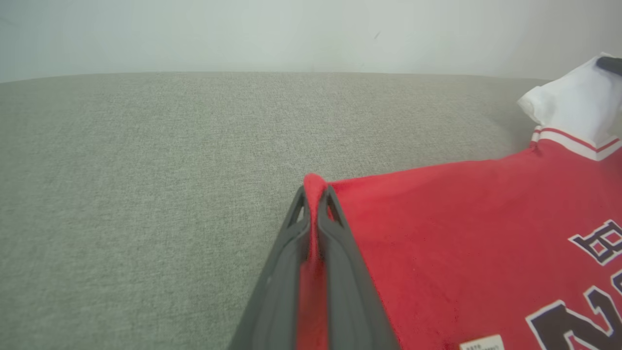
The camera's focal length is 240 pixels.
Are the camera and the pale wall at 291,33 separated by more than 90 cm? No
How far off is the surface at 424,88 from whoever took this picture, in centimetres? Roughly 34.2 cm
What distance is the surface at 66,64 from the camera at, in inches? Roughly 14.7 in
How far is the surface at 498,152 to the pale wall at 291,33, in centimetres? Roughly 38.5 cm
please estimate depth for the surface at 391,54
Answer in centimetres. Roughly 50.2 cm
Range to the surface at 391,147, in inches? Roughly 8.9 in
